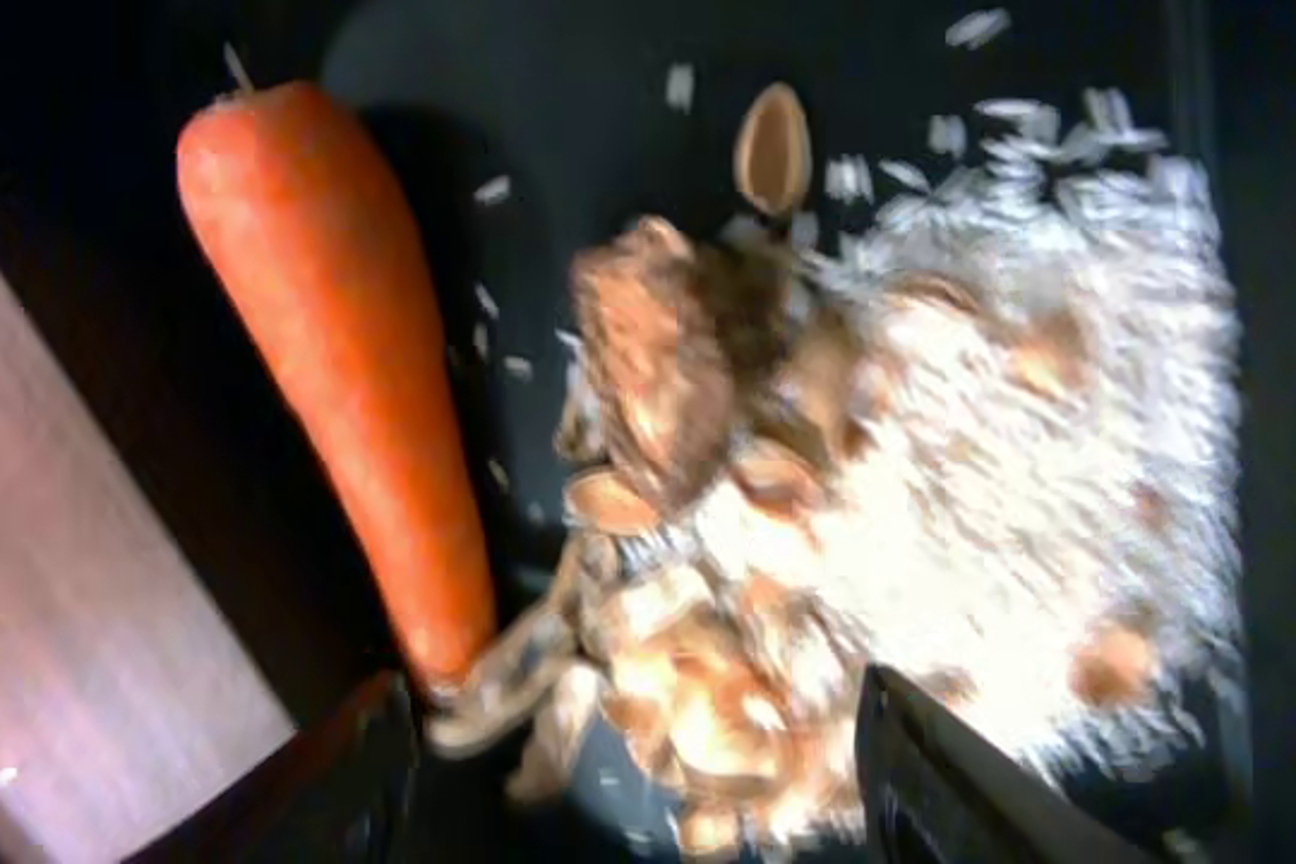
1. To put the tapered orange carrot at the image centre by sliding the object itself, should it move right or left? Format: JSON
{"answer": "right"}
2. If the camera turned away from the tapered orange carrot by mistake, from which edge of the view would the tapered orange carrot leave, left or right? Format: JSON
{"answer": "left"}
